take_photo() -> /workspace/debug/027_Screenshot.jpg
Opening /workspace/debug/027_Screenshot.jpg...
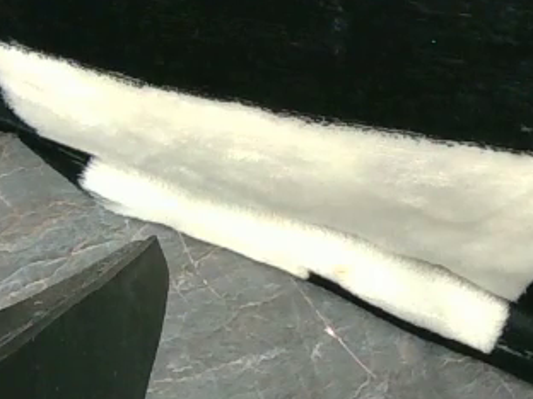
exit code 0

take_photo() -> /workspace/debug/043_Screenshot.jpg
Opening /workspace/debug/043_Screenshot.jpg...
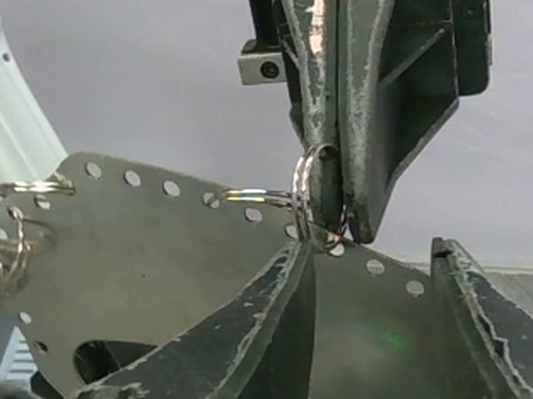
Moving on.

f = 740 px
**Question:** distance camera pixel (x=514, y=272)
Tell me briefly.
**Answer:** Approximately 79.4 cm.

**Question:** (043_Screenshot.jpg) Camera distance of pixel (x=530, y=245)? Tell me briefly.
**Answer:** Somewhere near 87.6 cm.

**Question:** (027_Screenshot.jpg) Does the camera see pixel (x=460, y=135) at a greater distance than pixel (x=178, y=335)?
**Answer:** Nope

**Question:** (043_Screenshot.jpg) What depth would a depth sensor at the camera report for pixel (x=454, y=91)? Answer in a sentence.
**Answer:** I'd estimate 21.1 cm.

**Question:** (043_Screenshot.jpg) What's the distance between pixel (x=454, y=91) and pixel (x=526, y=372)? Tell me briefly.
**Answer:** About 14.4 cm, straight-line.

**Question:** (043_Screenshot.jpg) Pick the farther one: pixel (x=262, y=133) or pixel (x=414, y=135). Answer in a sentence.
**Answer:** Pixel (x=262, y=133) is further away.

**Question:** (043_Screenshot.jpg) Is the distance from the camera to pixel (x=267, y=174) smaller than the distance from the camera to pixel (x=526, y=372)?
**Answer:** Nope

